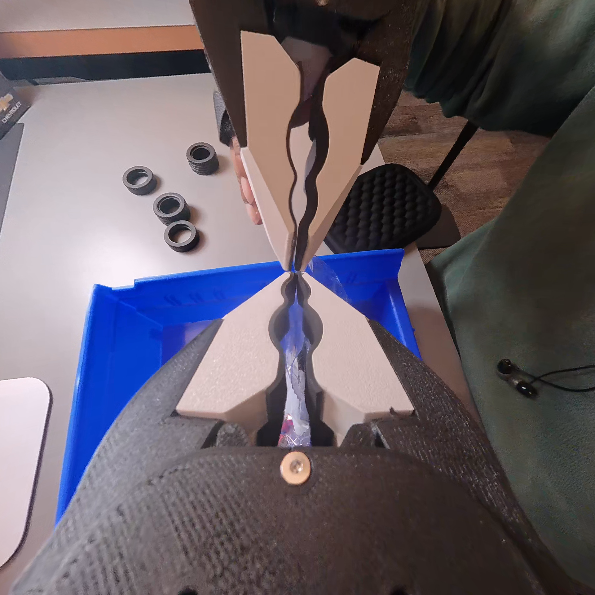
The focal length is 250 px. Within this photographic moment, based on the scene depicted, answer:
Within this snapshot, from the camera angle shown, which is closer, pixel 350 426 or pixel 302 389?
pixel 350 426

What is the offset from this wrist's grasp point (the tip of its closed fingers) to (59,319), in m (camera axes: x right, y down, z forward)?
(-0.290, 0.041, 0.151)

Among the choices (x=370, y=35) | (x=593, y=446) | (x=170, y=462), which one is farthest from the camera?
(x=593, y=446)

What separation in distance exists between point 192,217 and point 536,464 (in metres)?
0.48

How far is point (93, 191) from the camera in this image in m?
0.37

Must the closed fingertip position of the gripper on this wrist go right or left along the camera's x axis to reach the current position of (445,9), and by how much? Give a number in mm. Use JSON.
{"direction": "right", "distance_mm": 119}

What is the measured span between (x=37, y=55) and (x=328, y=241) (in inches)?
22.66

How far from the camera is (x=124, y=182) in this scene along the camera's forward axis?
0.36 metres

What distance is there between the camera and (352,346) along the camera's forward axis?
0.08m

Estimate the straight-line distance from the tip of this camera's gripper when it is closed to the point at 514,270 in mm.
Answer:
236

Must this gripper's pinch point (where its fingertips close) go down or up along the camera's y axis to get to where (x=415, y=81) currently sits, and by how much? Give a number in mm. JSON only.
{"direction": "up", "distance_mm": 198}

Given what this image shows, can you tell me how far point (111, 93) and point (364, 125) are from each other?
21.94 inches

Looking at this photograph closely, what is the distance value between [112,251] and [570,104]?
525mm

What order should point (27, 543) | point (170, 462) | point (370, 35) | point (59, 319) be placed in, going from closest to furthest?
1. point (170, 462)
2. point (370, 35)
3. point (27, 543)
4. point (59, 319)

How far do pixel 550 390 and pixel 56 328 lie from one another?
521mm

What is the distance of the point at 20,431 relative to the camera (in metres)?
0.26

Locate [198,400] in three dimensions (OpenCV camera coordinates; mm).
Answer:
(-27, 28, 67)

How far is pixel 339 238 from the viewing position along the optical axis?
0.34m

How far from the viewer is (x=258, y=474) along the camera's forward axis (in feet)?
0.16

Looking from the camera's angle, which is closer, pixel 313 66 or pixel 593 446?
pixel 313 66

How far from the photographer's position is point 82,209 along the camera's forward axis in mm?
357

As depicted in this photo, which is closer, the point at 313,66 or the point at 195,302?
the point at 313,66

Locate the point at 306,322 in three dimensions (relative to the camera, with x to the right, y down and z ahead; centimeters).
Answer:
(0.4, 1.1, 10.8)

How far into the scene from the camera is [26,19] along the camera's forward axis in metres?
0.40

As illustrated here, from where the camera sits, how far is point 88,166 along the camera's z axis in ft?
1.26

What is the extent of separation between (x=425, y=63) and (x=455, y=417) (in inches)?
11.95

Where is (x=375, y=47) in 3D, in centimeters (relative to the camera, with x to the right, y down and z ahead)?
(3.5, -11.1, 11.1)
